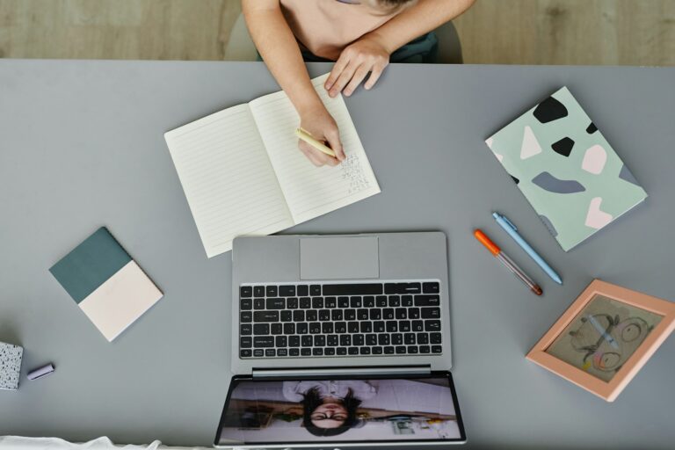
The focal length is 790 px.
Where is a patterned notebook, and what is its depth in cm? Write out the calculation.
Location: (566, 170)
Endpoints: (522, 115), (608, 222)
Apparent span = sqrt((608 - 522)^2 + (222 - 115)^2) = 137 px
Actual span ≈ 20.9 cm
Distance from the camera = focal length * actual span / apparent span = 790 * 20.9 / 137 = 120.5 cm
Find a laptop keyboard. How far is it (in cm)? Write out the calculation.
Location: (339, 319)
Endpoints: (239, 321), (439, 317)
Apparent span = sqrt((439 - 239)^2 + (321 - 317)^2) = 200 px
Actual span ≈ 29.5 cm
Distance from the camera = focal length * actual span / apparent span = 790 * 29.5 / 200 = 116.5 cm
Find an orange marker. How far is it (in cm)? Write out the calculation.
Location: (507, 262)
Endpoints: (474, 231), (540, 293)
Apparent span = sqrt((540 - 474)^2 + (293 - 231)^2) = 91 px
Actual span ≈ 13.7 cm
Distance from the camera = focal length * actual span / apparent span = 790 * 13.7 / 91 = 118.9 cm
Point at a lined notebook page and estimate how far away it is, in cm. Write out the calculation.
Location: (228, 178)
Endpoints: (205, 117), (249, 233)
Apparent span = sqrt((249 - 205)^2 + (233 - 117)^2) = 124 px
Actual span ≈ 18.9 cm
Distance from the camera = focal length * actual span / apparent span = 790 * 18.9 / 124 = 120.4 cm
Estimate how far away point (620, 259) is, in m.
1.189
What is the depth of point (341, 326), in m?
1.163
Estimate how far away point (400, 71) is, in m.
1.238
